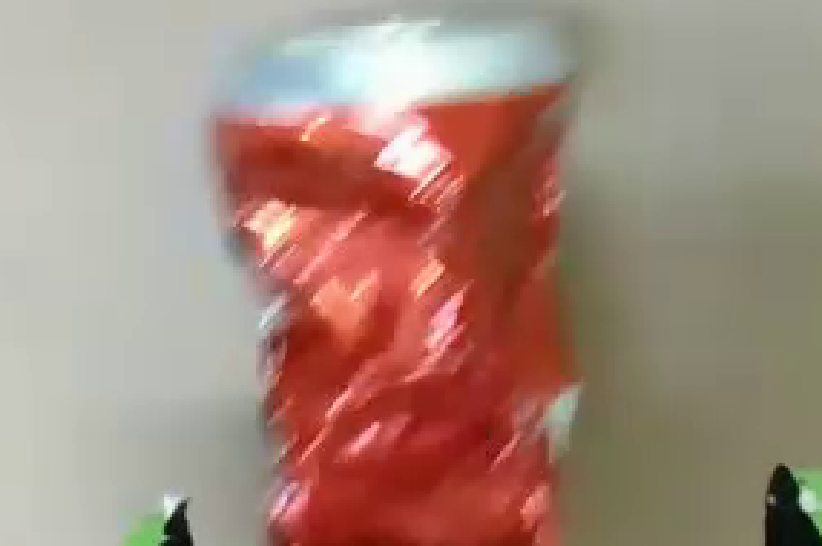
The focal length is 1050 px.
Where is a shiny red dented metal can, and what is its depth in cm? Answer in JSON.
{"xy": [386, 142], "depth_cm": 12.7}
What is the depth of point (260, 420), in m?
0.188
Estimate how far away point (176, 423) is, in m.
0.190
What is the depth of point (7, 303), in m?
0.189
